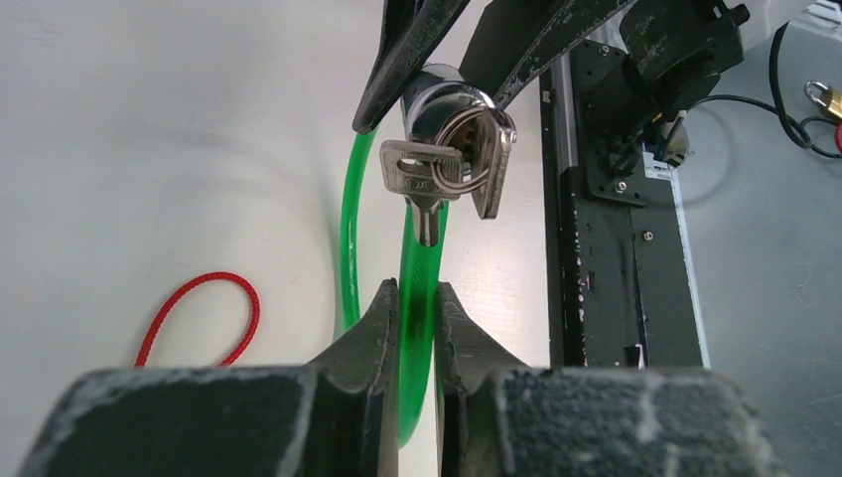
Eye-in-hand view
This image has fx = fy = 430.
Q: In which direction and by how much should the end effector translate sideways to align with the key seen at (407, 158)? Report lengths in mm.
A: Left 2 millimetres
